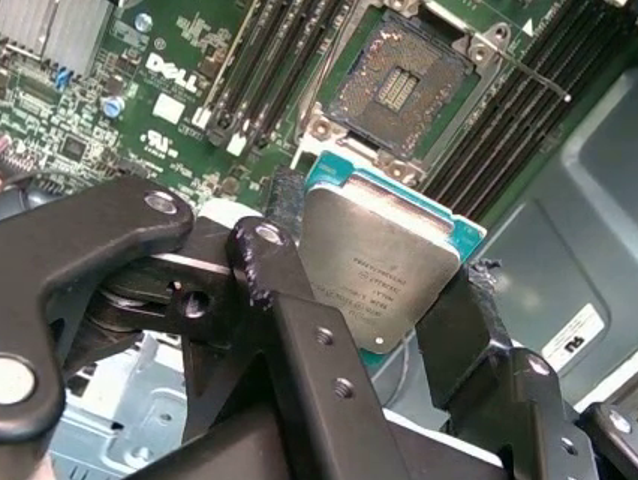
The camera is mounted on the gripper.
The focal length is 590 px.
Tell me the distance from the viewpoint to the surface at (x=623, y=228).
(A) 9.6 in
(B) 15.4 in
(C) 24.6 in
(A)
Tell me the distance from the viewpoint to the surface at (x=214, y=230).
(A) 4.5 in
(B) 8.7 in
(A)
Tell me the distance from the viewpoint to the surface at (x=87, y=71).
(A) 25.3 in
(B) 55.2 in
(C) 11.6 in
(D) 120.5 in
(C)
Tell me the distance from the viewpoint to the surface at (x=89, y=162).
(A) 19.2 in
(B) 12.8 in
(B)
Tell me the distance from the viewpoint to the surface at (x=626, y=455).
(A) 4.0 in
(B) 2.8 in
(A)
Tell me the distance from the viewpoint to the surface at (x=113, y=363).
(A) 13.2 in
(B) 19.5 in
(A)
